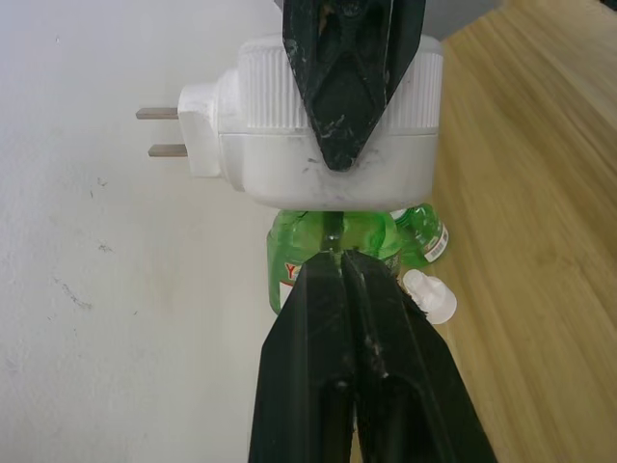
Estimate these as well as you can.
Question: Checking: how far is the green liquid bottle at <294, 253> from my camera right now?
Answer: 10.5 cm.

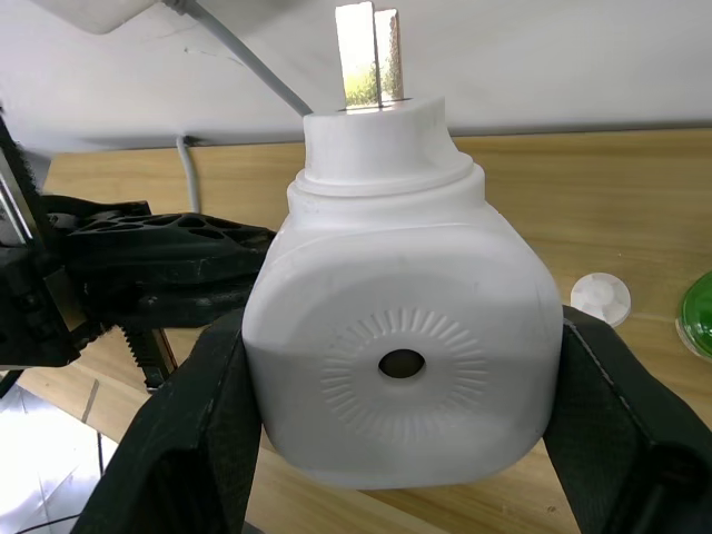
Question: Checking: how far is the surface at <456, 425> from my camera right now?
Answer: 8.2 cm.

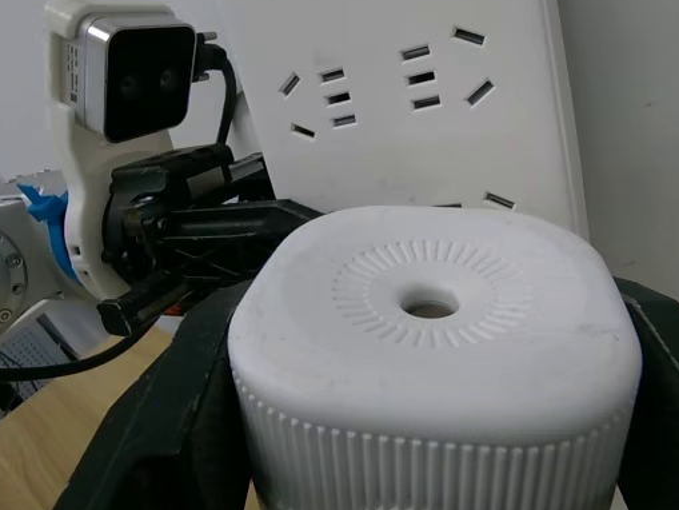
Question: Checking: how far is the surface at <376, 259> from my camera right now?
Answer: 8.7 cm.

